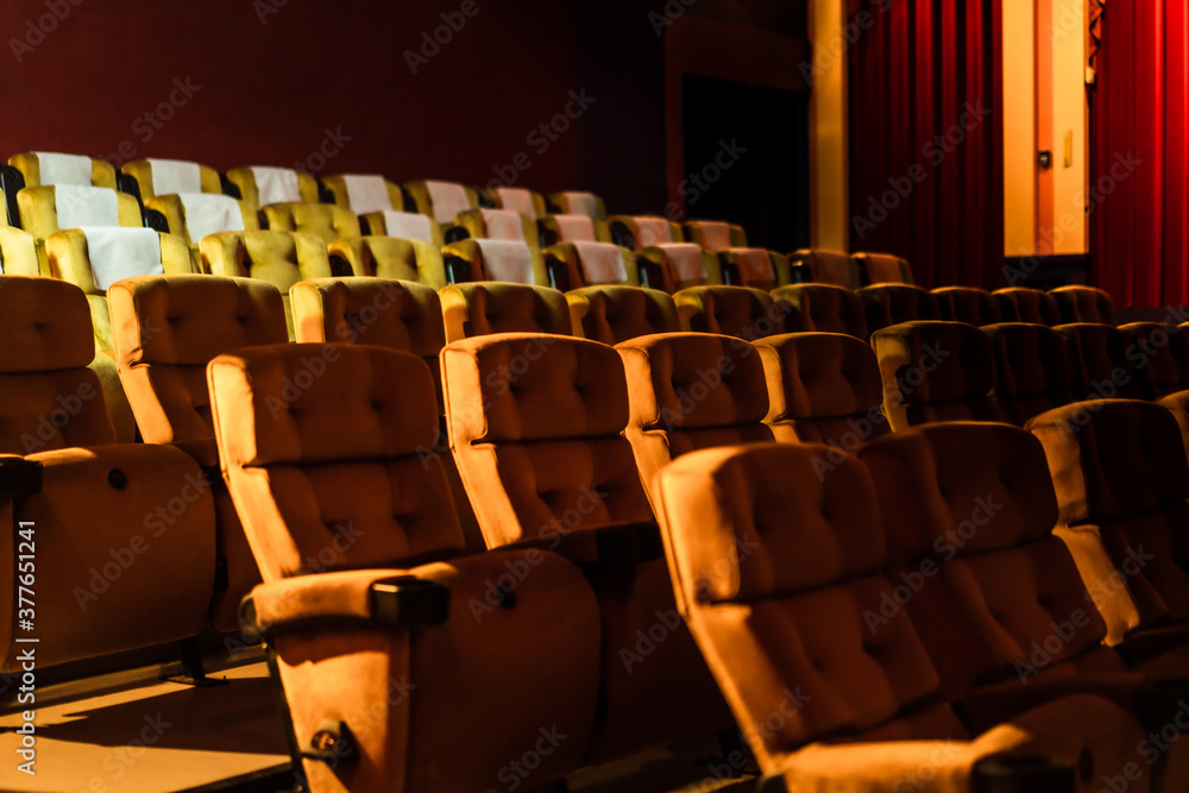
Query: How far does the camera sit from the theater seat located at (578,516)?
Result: Approx. 4.38 m.
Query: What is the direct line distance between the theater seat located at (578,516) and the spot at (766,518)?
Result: Approx. 1.19 m.
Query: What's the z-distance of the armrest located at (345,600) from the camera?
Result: Approx. 3.39 m.
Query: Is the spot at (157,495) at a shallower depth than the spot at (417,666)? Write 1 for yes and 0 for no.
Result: 0
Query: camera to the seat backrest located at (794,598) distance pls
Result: Approx. 3.25 m.
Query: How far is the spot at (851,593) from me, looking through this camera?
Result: Approx. 3.36 m.
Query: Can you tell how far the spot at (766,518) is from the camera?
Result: Approx. 3.25 m.
